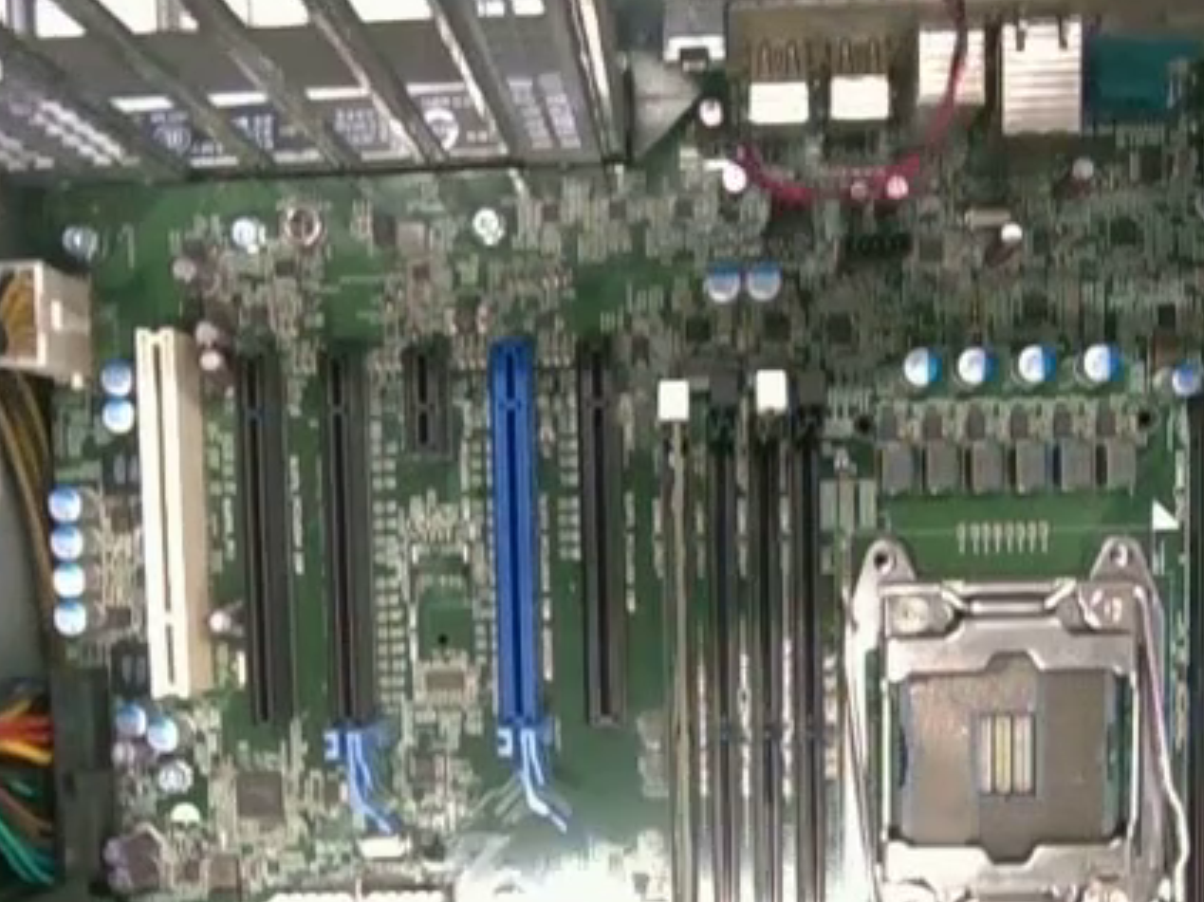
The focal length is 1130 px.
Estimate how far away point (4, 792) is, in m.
0.245
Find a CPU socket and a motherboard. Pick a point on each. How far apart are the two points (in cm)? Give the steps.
CPU socket: at (1009, 781), depth ≈ 26.9 cm
Motherboard: at (567, 553), depth ≈ 27.2 cm
Offset in the image plane ≈ 12.0 cm
Depth offset = 27.2 - 26.9 = 0.3 cm
Total distance = √(offset in the image plane² + depth offset²) = √(12.0² + 0.3²) = 12.0 cm
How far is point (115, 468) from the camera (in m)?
0.271
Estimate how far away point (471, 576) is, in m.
0.274
